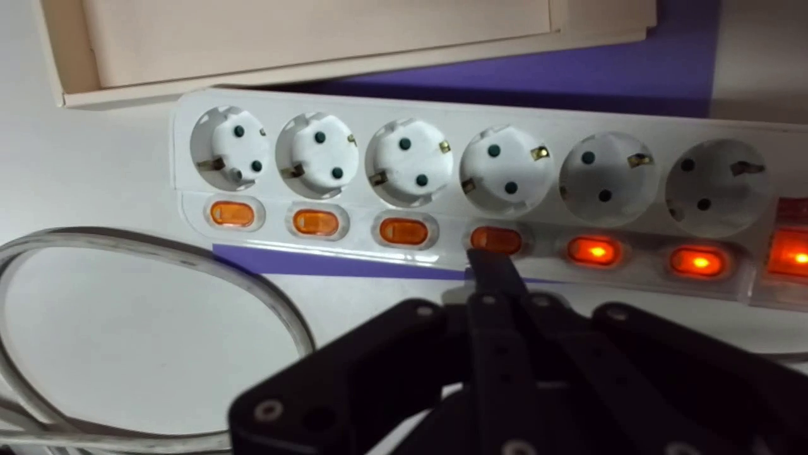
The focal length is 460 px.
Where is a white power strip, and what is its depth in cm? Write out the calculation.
Pixel: (394, 174)
Edges: (173, 175), (774, 214)
Size in pixels = √((774 - 173)² + (214 - 175)²) = 602 px
Real size ≈ 26.2 cm
Distance = focal length × real size / size in pixels = 460 × 26.2 / 602 = 20.0 cm
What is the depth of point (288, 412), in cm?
8.5
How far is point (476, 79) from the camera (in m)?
0.230
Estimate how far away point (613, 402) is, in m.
0.083
